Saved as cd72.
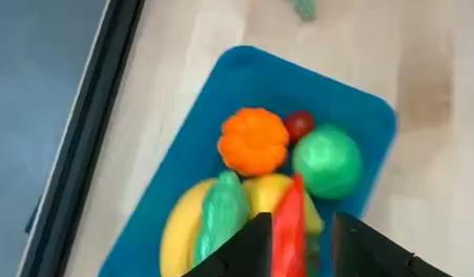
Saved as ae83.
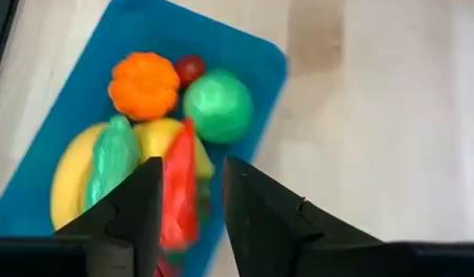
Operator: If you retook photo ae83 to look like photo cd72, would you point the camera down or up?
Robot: up
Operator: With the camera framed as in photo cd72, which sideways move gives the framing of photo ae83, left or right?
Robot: right
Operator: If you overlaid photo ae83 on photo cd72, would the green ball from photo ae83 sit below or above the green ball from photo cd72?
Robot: above
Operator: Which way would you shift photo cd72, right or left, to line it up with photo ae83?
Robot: left
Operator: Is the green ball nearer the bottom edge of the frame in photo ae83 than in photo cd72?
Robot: no
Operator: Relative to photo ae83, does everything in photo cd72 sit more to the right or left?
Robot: right
